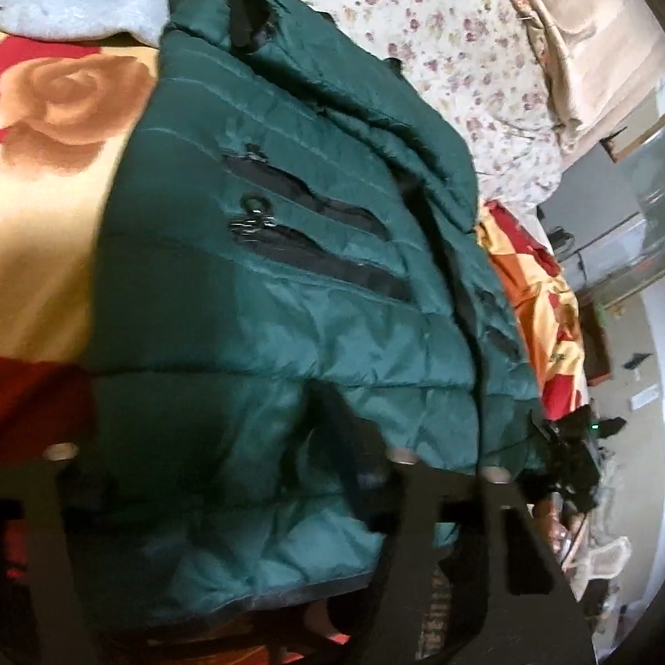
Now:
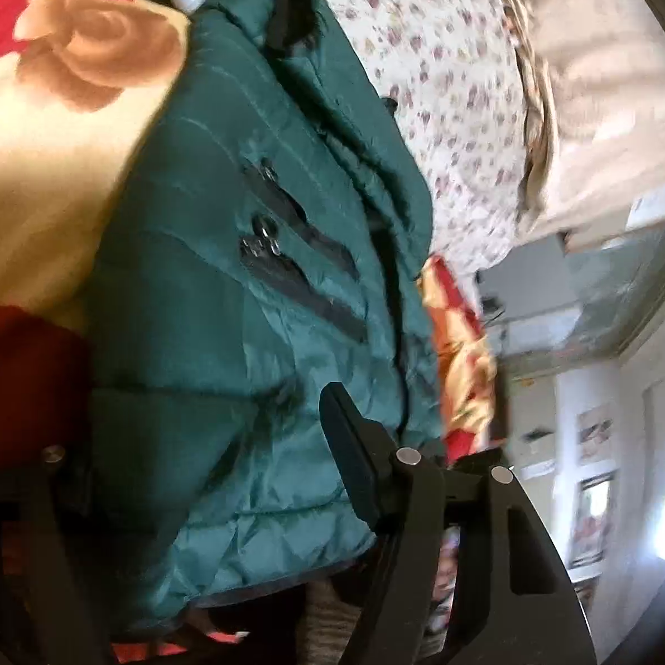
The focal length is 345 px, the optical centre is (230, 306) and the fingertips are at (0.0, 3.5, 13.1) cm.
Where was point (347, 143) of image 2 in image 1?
[350, 112]
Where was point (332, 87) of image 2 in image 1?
[310, 62]
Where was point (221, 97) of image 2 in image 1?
[186, 101]
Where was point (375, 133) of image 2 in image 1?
[373, 93]
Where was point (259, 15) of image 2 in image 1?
[218, 20]
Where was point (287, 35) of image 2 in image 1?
[252, 30]
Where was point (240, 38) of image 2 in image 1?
[204, 47]
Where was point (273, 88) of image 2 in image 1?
[251, 82]
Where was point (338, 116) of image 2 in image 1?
[326, 88]
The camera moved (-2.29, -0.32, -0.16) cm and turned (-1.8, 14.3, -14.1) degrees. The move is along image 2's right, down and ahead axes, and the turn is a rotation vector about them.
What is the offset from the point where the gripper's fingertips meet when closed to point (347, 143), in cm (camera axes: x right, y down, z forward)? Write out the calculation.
Match in image 1: (350, 112)
Lens distortion: too large to triangulate
Estimated depth ≈ 25.6 cm
Right of the camera ≈ 9.9 cm
Down from the camera ≈ -13.8 cm
From the fingertips = (right, down, depth) − fingertips = (9.9, -13.8, 25.6) − (0.0, 3.5, 13.1) = (9.9, -17.3, 12.5) cm
Between the fingers? no
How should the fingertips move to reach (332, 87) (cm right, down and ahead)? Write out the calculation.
Match in image 1: (310, 62)
Lens distortion: too large to triangulate
Estimated depth ≈ 21.4 cm
Right of the camera ≈ 7.7 cm
Down from the camera ≈ -16.6 cm
From the fingertips = (right, down, depth) − fingertips = (7.7, -16.6, 21.4) − (0.0, 3.5, 13.1) = (7.7, -20.1, 8.3) cm
Between the fingers? no
